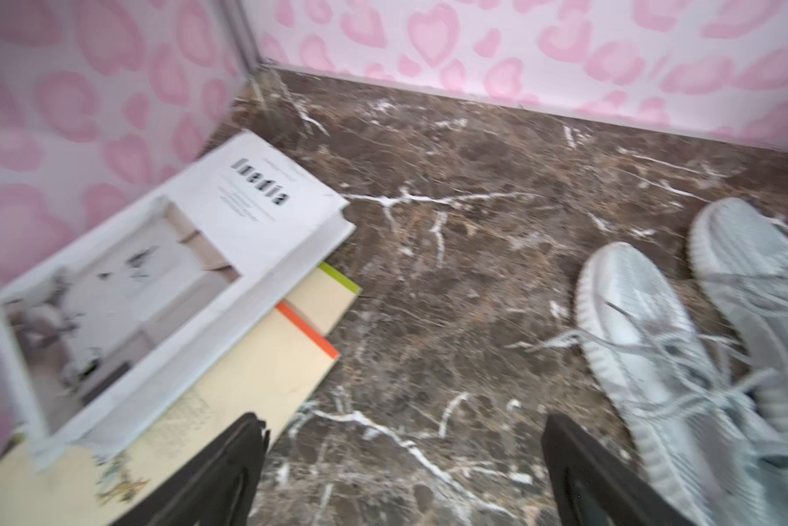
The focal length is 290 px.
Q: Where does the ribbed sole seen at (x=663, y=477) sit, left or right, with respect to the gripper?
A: Right.
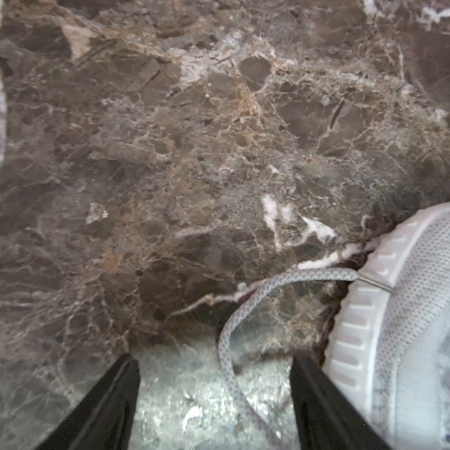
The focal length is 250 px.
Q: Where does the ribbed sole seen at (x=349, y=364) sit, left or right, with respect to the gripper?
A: Right.
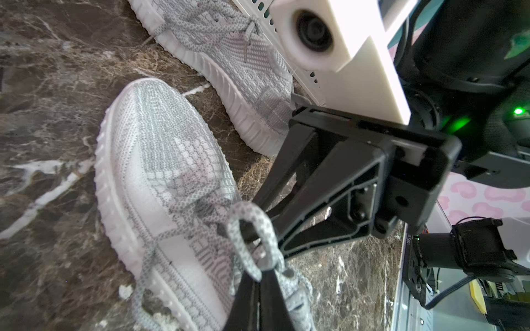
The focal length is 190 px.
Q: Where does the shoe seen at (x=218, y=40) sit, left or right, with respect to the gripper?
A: Left.
